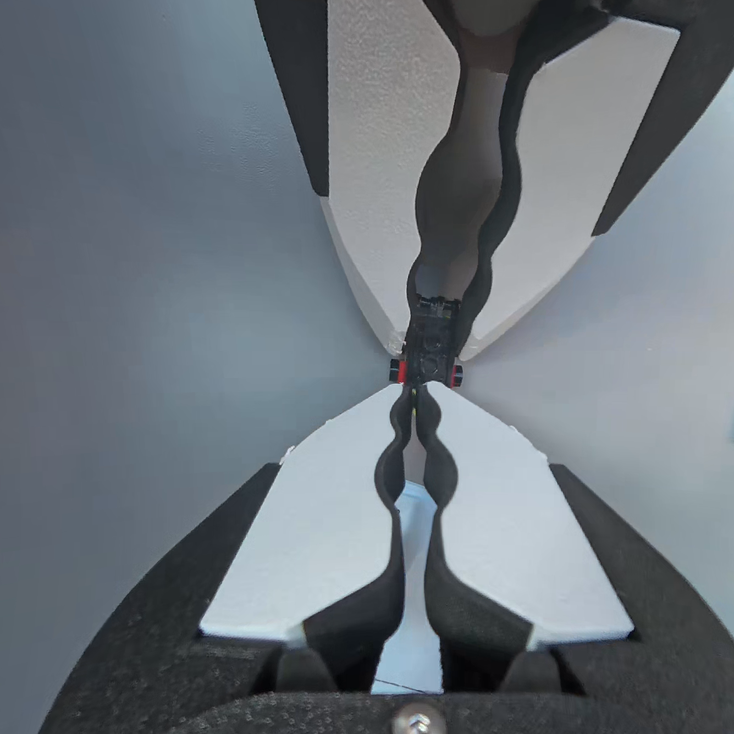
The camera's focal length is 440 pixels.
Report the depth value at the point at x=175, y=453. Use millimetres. About 162 mm
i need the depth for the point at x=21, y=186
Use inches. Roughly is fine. About 7 in
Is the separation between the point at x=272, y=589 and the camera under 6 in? Yes
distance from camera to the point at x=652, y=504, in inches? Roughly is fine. About 6 in
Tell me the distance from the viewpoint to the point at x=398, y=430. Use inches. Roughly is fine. About 4 in
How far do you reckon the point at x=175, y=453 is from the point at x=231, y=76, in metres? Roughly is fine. About 0.13 m
